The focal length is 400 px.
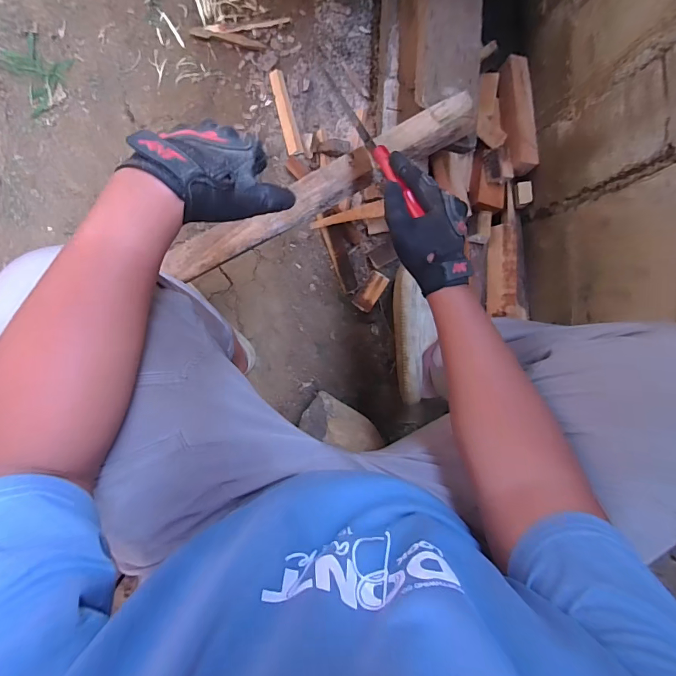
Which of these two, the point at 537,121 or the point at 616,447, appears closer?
the point at 616,447

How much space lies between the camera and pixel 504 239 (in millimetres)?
784

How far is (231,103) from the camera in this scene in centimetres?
82.3

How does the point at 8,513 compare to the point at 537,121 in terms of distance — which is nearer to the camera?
the point at 8,513

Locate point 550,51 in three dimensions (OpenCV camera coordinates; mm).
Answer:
(387, -530, 729)

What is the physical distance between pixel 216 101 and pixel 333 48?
10.77 inches

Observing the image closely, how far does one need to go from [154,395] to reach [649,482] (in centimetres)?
46.6

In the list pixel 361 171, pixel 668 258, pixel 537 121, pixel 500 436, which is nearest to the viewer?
pixel 500 436

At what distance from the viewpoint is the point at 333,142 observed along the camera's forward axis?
0.825m

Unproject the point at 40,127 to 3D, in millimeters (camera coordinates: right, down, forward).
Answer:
(-641, -455, 809)

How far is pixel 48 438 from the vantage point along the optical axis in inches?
11.00

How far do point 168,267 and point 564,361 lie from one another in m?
0.609

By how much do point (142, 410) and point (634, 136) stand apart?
0.693 m

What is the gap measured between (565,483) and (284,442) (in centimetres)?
27.7

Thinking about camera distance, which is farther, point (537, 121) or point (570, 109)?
point (537, 121)

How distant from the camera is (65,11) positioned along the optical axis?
0.785 meters

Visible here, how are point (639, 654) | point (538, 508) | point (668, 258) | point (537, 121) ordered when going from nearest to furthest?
point (639, 654) → point (538, 508) → point (668, 258) → point (537, 121)

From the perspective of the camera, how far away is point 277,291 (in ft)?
2.847

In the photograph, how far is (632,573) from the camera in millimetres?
306

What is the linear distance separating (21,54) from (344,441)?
1.036 meters

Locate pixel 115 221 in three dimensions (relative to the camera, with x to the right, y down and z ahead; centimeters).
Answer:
(-15.6, -8.3, 27.0)

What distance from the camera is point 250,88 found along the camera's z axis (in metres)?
0.824

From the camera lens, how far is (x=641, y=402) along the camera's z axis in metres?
0.402
